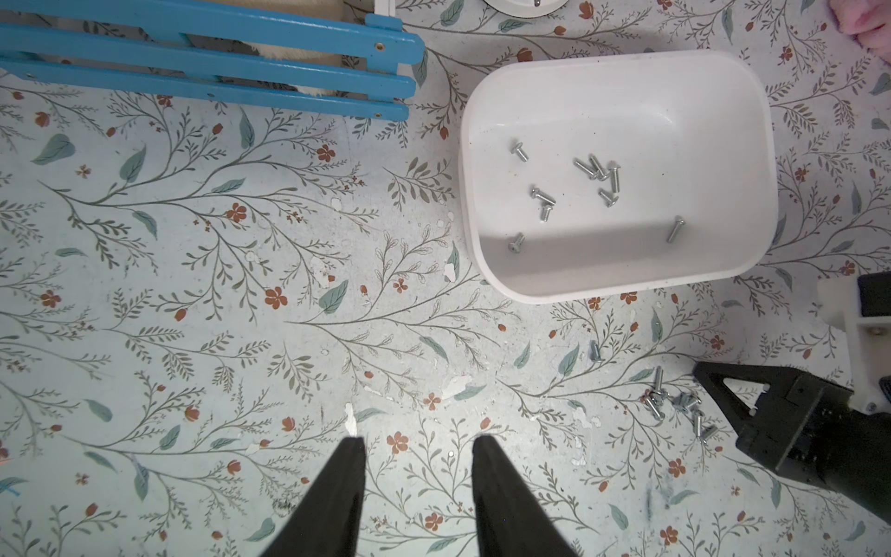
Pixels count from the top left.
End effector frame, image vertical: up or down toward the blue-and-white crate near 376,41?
up

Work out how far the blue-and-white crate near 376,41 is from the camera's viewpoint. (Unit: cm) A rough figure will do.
19 centimeters

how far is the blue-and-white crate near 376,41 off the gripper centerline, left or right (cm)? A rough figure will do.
left 3 centimeters

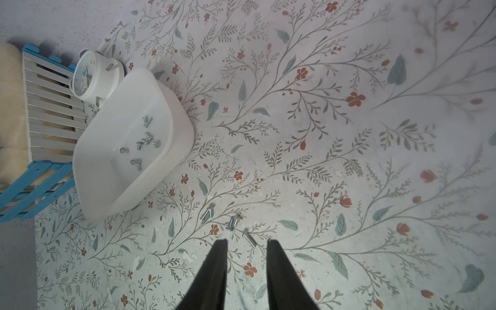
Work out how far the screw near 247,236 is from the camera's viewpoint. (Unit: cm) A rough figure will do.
24 centimeters

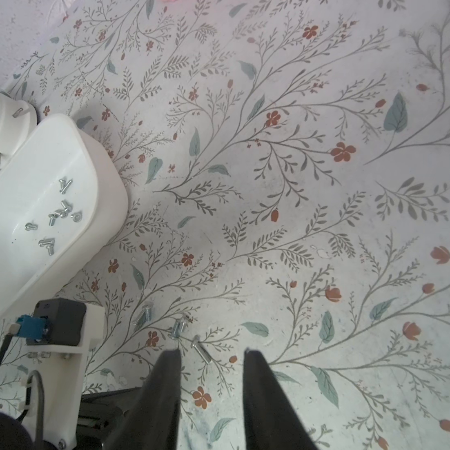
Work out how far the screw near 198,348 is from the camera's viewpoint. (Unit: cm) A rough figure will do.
27 centimeters

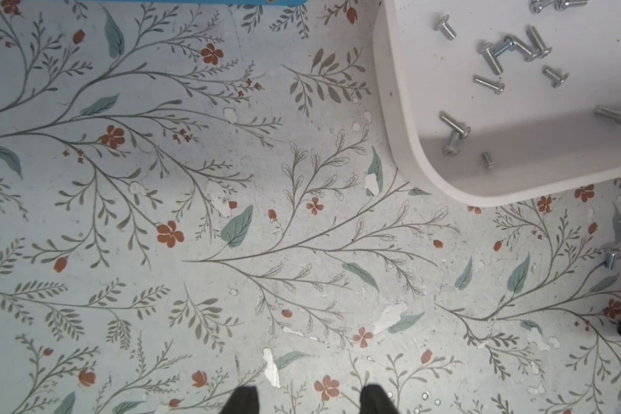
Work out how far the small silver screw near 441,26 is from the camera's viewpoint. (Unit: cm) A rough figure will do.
23 centimeters

